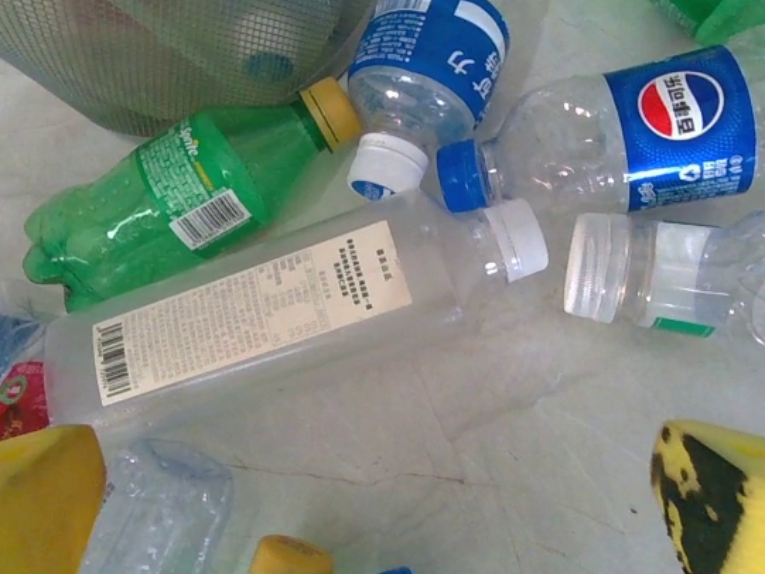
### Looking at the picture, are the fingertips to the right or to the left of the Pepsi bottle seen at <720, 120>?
Left.

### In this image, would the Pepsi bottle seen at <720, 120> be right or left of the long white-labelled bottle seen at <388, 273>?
Right.

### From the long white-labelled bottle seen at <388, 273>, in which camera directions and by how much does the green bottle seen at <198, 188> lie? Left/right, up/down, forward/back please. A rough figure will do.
Left 8 cm, then up 3 cm, then forward 3 cm.

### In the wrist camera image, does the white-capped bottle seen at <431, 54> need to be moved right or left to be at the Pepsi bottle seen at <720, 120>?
Right.

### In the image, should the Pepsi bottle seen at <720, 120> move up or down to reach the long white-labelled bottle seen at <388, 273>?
Down.

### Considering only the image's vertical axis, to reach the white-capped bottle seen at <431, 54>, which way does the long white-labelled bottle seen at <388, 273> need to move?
Up.

